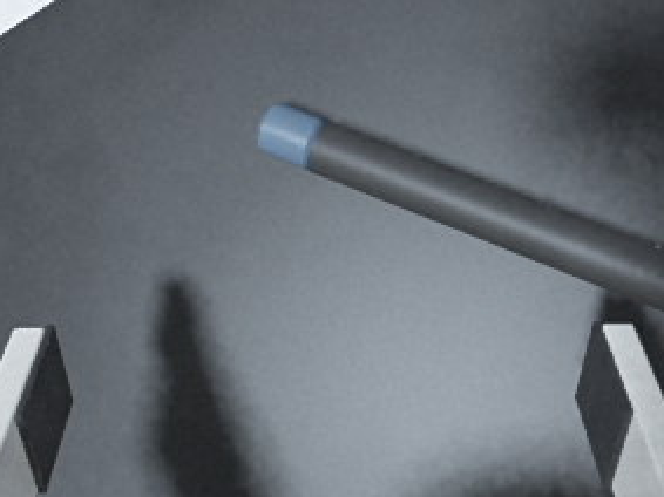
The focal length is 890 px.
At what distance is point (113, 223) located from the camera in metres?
0.188

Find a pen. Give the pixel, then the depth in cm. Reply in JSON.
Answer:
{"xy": [545, 235], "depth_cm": 15.8}

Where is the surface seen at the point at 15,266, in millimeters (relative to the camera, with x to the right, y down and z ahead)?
(-68, 4, 193)

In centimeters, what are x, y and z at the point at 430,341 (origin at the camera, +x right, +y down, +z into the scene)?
(1.9, 1.8, 17.2)

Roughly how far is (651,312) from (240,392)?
8.1 cm

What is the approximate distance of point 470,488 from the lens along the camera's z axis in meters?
0.170

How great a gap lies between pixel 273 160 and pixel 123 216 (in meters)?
0.034

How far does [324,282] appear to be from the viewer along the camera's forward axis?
0.177 m

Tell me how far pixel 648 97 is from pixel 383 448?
0.083 metres

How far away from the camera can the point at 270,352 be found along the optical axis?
0.179 meters

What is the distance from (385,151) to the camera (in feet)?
0.545

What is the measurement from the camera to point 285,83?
0.181 metres

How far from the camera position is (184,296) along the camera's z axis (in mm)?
184

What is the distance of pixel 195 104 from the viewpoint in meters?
0.185
